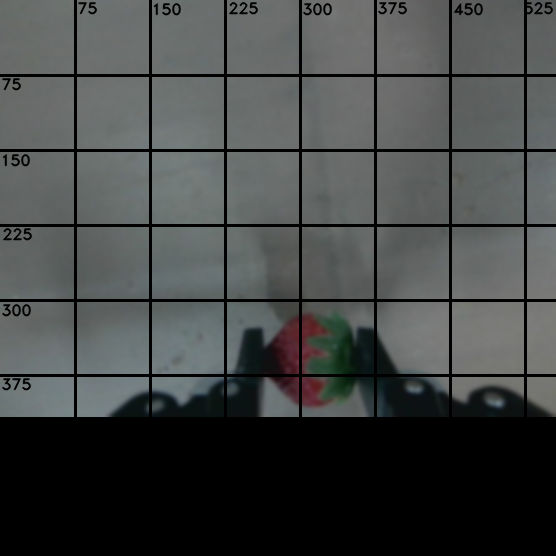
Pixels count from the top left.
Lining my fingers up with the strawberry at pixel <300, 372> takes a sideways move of 5 millimetres left.
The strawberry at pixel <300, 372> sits 137 millimetres from the camera.
